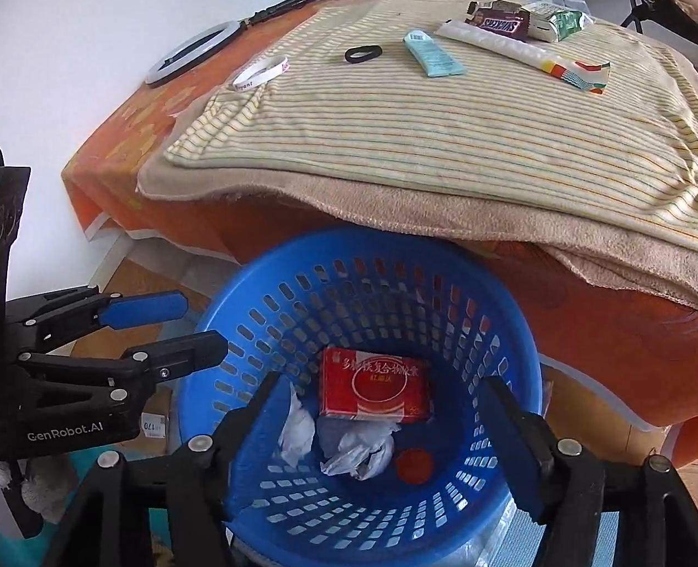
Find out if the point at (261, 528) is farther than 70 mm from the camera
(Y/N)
Y
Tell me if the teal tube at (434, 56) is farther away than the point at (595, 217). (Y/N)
Y
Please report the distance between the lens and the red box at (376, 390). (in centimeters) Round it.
Roughly 37 cm
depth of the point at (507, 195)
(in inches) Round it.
Roughly 7 in
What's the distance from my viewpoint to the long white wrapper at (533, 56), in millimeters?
Roughly 235 mm
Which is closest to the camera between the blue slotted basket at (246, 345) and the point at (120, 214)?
The blue slotted basket at (246, 345)
